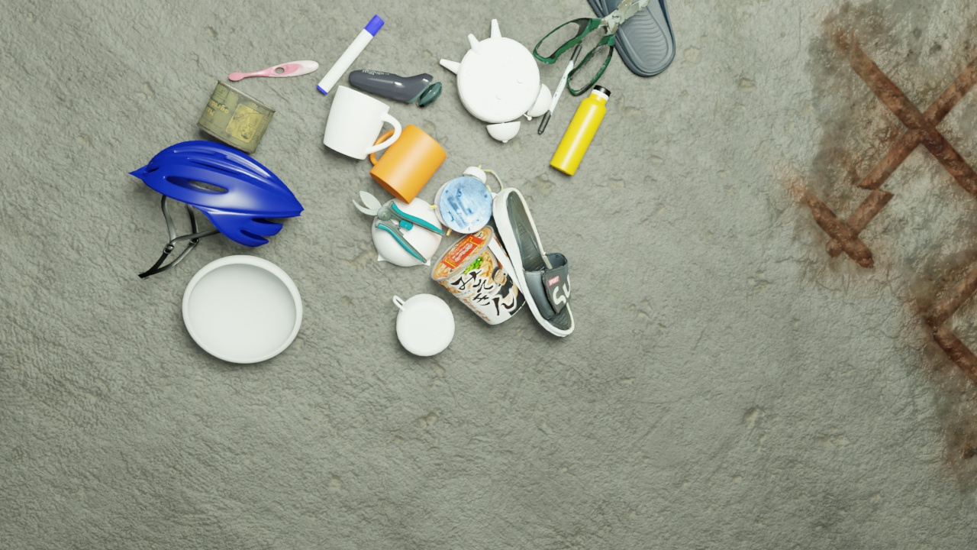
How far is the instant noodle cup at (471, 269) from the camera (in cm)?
112.0
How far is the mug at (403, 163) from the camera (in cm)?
108.4
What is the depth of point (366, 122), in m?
1.02
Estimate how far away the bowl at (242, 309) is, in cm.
109.9
